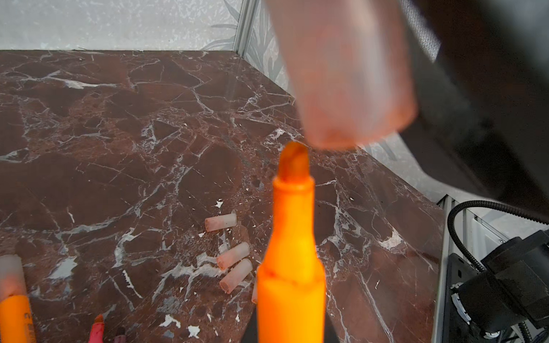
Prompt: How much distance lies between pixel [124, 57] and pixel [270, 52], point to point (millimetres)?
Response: roughly 405 mm

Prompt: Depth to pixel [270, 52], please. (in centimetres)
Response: roughly 75.8 cm

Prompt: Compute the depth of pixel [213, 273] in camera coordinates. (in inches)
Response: roughly 10.5 in

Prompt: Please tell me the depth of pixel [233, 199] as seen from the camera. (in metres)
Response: roughly 0.346 m

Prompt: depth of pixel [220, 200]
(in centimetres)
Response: roughly 33.8 cm

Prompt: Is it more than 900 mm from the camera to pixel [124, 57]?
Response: no

